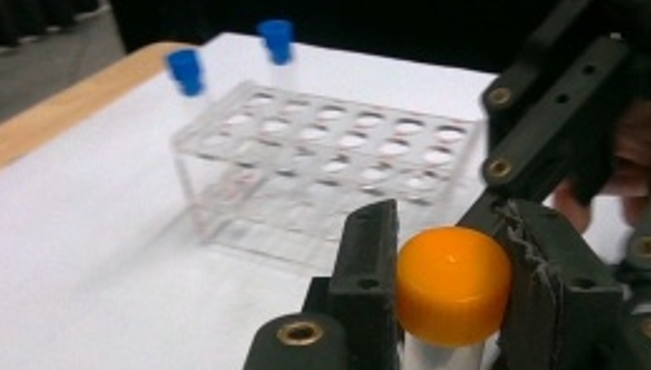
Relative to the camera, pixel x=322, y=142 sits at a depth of 30.1 cm.
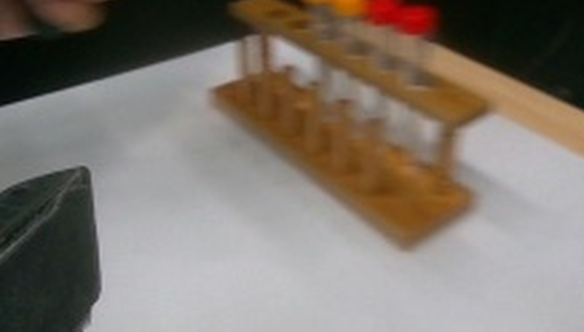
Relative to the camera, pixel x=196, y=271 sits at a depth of 35.7 cm.
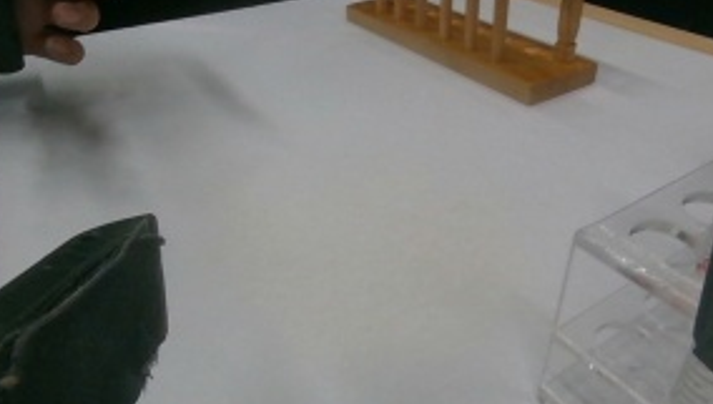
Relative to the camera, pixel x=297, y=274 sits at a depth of 23.9 cm.
